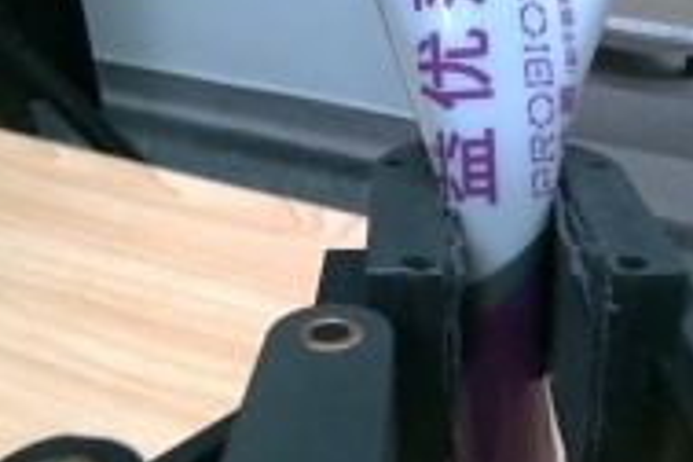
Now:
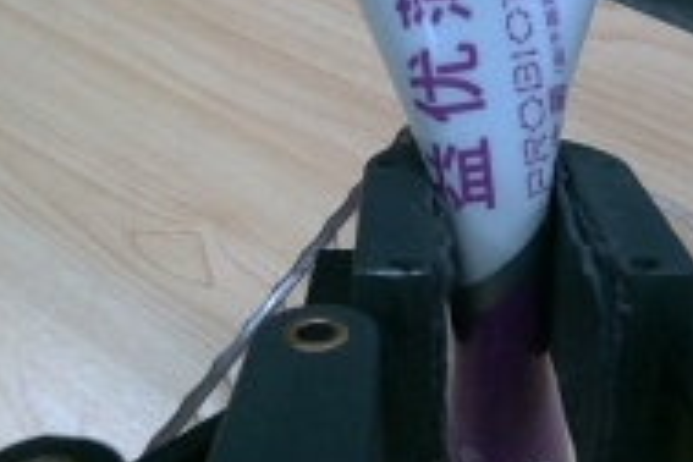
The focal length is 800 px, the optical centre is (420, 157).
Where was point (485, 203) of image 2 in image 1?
moved
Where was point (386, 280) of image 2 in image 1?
on the gripper
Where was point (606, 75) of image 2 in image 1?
hidden
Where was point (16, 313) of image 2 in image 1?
out of view
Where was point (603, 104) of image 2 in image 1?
hidden
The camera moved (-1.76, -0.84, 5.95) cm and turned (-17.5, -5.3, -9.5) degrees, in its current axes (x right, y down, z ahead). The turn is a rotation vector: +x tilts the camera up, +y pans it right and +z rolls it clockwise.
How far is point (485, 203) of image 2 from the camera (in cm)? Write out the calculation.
In image 1: it moved, so can't triangulate
Depth by eye ≈ 8.8 cm
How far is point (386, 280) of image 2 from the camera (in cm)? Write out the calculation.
In image 1: it moves with the camera, so can't triangulate
Depth by eye ≈ 7.5 cm
